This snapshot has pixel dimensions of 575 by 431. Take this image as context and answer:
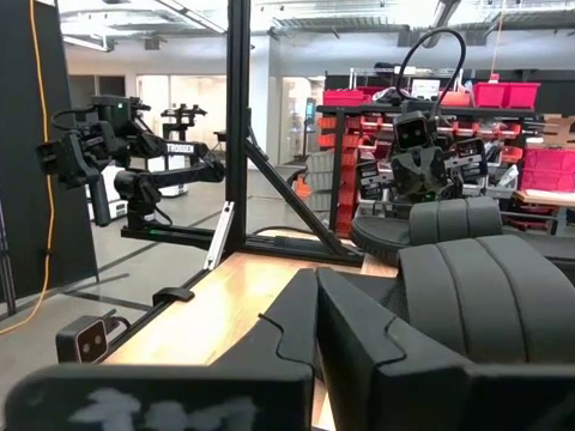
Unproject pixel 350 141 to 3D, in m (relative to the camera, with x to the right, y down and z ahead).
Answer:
(0.357, -0.422, 2.234)

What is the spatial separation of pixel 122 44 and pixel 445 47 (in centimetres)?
344.7

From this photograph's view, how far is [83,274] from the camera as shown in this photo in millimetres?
2295

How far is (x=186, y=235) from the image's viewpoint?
2.693 ft

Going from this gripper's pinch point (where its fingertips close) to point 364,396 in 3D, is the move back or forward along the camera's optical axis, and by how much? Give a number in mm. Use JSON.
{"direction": "back", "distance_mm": 45}

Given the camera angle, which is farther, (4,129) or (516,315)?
(4,129)

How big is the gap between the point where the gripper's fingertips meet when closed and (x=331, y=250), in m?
0.650

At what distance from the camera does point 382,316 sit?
0.245 ft

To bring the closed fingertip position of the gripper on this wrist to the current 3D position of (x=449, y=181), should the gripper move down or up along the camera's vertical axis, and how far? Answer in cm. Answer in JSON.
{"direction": "up", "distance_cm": 6.8}

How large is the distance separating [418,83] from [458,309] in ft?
6.789

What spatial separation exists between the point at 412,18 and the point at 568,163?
2.619 meters

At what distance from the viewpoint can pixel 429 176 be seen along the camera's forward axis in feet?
1.714

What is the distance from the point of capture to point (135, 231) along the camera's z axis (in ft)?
2.758

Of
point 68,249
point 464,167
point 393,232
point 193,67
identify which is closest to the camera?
point 393,232

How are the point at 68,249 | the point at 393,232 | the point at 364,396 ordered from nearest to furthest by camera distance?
the point at 364,396 → the point at 393,232 → the point at 68,249

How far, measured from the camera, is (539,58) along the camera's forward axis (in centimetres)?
354.1

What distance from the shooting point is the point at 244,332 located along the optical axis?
0.500m

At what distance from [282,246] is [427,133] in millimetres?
348

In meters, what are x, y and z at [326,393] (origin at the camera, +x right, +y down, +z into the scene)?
(0.039, 0.181, 0.393)

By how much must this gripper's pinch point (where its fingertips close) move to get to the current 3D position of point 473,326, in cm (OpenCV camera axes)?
(7.2, 2.8, 5.7)

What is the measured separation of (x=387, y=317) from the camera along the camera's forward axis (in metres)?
0.074

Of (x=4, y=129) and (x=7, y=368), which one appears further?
(x=4, y=129)

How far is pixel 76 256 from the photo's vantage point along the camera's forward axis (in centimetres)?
224.4

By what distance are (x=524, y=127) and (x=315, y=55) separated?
115.38 inches

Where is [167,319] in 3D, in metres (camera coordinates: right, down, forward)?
(-0.164, 0.140, 0.520)

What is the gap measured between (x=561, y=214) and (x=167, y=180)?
6.860 feet

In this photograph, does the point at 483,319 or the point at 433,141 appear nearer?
the point at 483,319
